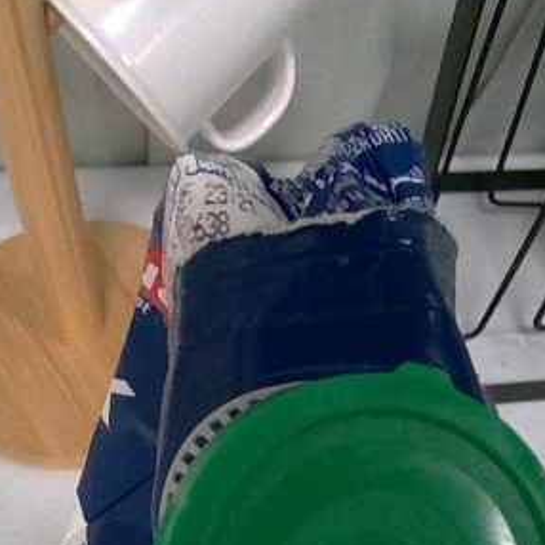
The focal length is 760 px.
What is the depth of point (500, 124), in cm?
35.9
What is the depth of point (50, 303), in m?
0.291
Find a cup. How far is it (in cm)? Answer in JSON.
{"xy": [181, 6], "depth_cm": 20.5}
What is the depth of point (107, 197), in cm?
38.2
